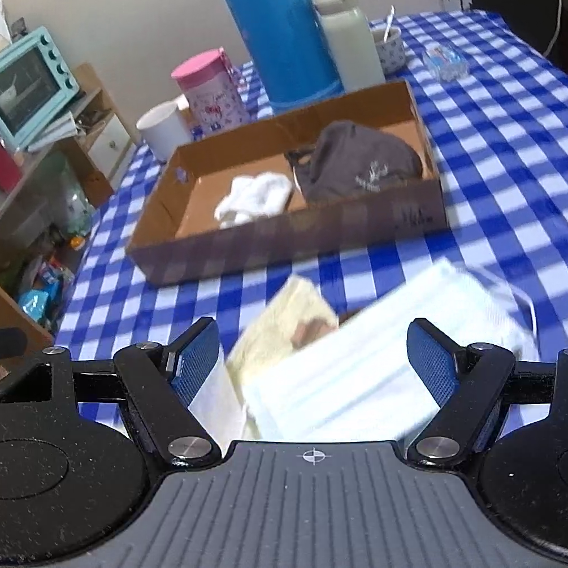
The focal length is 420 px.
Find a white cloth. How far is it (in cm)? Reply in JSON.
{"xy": [256, 196], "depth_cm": 48.4}
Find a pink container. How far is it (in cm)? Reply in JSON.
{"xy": [206, 82], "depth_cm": 63.4}
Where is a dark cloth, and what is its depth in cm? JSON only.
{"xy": [350, 161], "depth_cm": 46.2}
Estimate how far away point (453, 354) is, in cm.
9.3
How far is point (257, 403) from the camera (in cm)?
26.8
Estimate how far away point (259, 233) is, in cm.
40.2
